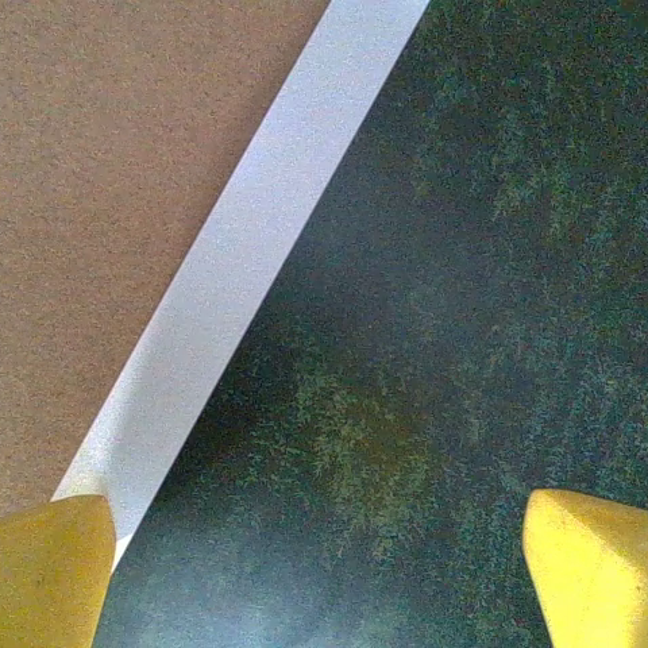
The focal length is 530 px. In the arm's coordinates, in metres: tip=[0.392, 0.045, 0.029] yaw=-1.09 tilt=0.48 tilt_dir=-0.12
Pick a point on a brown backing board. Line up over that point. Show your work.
Brown backing board: pixel (47, 203)
Where the gripper would land: (301, 493)
Gap right in the image ≈ -0.044 m
Gap up in the image ≈ 0.056 m
Image right, in the arm's axes = (cos(yaw), sin(yaw)) = (cos(-1.09), sin(-1.09)) = (0.462, -0.887)
Image up, in the arm's axes = (-sin(yaw), cos(yaw)) = (0.887, 0.462)
Move = gap right · image right + gap up · image up = -0.044 · (0.462, -0.887) + 0.056 · (0.887, 0.462) = (0.029, 0.065) m
Target = tip + move = (0.392, 0.045) + (0.029, 0.065) = (0.421, 0.110) m
Distance to move = √(0.029² + 0.065²) = 0.071 m
Lined up to begin with (within 0.02 m)? 0.071 ≥ 0.02, so no
